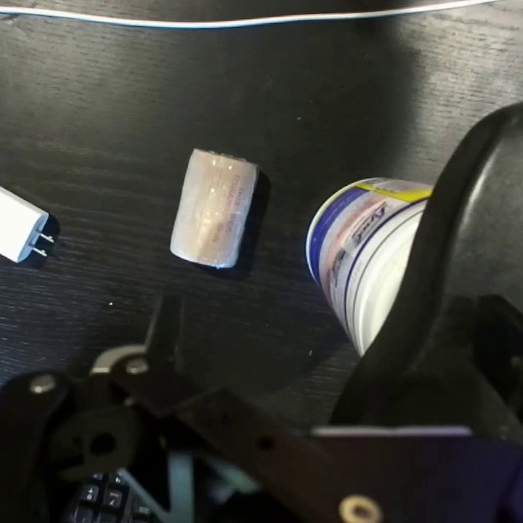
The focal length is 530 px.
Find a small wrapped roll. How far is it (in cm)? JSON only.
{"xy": [213, 208], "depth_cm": 37.2}
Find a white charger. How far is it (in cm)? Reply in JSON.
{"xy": [6, 224], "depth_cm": 39.7}
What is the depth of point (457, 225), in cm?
16.2
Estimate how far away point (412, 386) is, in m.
0.17
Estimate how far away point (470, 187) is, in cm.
16.1
